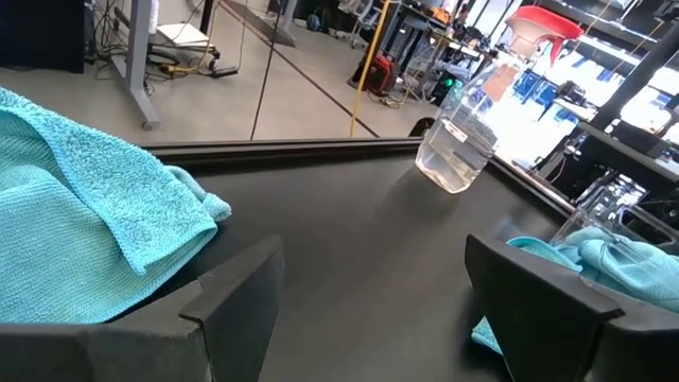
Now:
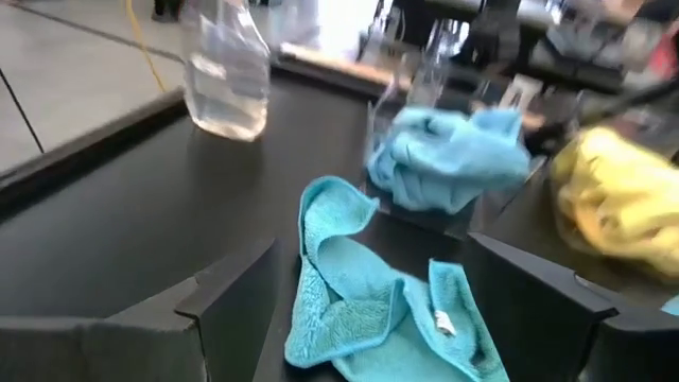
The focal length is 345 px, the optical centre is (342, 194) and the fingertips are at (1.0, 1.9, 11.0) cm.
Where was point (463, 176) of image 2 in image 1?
[648, 292]
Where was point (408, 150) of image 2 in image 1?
[602, 252]
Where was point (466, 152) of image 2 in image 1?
[661, 274]
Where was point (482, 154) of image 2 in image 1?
[675, 282]
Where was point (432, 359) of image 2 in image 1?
out of view
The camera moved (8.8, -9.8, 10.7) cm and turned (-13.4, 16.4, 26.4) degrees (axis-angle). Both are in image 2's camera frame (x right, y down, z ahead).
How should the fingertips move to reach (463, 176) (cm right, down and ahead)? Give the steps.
In image 1: (648, 292)
Lens distortion: small
Without the rotation = (648, 292) rotated by (13.4, -16.4, -26.4) degrees = (500, 102)
Shift in y = 102 - 176 = -74 px
Pixels from centre = 102 - 194 = -92 px
Depth = (focal length × move down - pixels from centre × move ahead) / shift = (345 × (-9.8) - (-92) × 10.7) / (-74) = (-3381 - (-984.4)) / (-74) = -2396.6 / (-74) = 32.4 cm
Right of the camera = (x - centre x) × depth / focal length = (463 - 342) × 32.4 / 345 = 11.4 cm
Down from the camera = (y - centre y) × depth / focal length = (176 - 194) × 32.4 / 345 = -1.7 cm
From the fingertips = (right, down, depth) - fingertips = (11.4, -1.7, 32.4) - (1.0, 1.9, 11.0) = (10.4, -3.6, 21.4) cm
Is that point where the fingertips would close? no
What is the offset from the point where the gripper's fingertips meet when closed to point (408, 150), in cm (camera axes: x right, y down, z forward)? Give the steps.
In image 1: (602, 252)
Lens distortion: small
Without the rotation = (602, 252) rotated by (13.4, -16.4, -26.4) degrees = (460, 85)
Shift in y = 85 - 150 = -65 px
Pixels from centre = 85 - 194 = -109 px
Depth = (focal length × move down - pixels from centre × move ahead) / shift = (345 × (-9.8) - (-109) × 10.7) / (-65) = (-3381 - (-1166.3)) / (-65) = -2214.7 / (-65) = 34.1 cm
Right of the camera = (x - centre x) × depth / focal length = (408 - 342) × 34.1 / 345 = 6.5 cm
Down from the camera = (y - centre y) × depth / focal length = (150 - 194) × 34.1 / 345 = -4.3 cm
From the fingertips = (right, down, depth) - fingertips = (6.5, -4.3, 34.1) - (1.0, 1.9, 11.0) = (5.5, -6.2, 23.1) cm
Is that point where the fingertips would close? no
